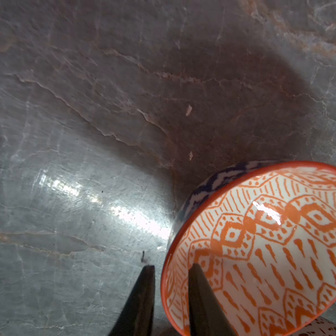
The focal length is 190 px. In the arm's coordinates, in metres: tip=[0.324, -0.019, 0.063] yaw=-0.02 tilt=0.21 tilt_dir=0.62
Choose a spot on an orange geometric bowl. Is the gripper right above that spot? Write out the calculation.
Orange geometric bowl: at (267, 240)
Spot straight below the gripper: (171, 273)
Offset right in the image ≈ 0.081 m
Offset up in the image ≈ -0.020 m, ignoring height (the point only appears above the landing spot because of the viewpoint)
Image right, in the arm's axes = (cos(yaw), sin(yaw)) = (cos(-0.02), sin(-0.02)) = (1.000, -0.020)
Image up, in the arm's axes = (-sin(yaw), cos(yaw)) = (0.020, 1.000)
Move = offset right * image right + offset up * image up = 0.081 * (1.000, -0.020) + (-0.020) * (0.020, 1.000) = (0.081, -0.022) m
Goal = tip + move = (0.324, -0.019) + (0.081, -0.022) = (0.405, -0.041) m
Distance to move = sqrt(0.081^2 + (-0.022)^2) = 0.084 m
Lined up (within 0.02 m)? 0.084 >= 0.02, so no
